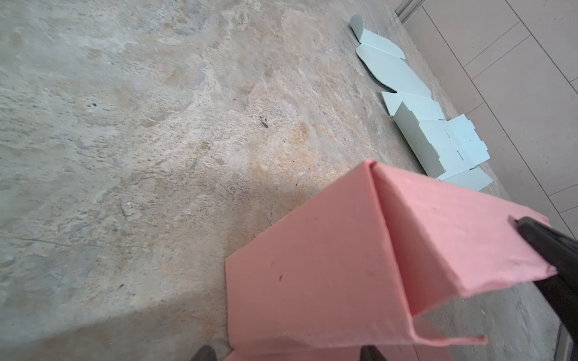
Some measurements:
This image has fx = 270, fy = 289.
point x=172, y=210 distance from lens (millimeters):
146
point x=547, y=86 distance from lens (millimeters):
583
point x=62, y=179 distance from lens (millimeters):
124
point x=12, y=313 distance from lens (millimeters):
93
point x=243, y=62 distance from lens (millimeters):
249
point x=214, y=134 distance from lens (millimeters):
189
